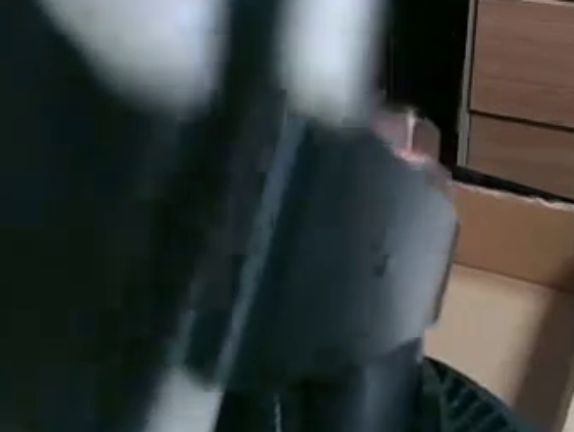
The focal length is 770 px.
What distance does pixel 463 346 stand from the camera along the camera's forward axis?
15.23 inches

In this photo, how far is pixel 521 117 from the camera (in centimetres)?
133.0

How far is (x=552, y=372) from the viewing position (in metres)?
0.37

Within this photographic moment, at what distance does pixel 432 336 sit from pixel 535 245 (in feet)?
0.24

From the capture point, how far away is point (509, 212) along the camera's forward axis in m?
0.40

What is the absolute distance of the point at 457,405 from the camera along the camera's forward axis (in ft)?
0.38

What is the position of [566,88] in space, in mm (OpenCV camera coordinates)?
(464, -214, 1260)

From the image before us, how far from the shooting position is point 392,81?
75.70 inches

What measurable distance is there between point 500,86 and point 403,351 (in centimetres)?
127.5

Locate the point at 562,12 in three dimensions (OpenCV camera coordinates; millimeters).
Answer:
(434, -321, 1198)

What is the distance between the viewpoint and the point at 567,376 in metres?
0.36

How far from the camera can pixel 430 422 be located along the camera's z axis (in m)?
0.12

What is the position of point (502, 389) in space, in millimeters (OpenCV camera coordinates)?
(103, 83, 359)

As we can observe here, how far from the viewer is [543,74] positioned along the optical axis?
1269mm

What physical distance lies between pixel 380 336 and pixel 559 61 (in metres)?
1.24
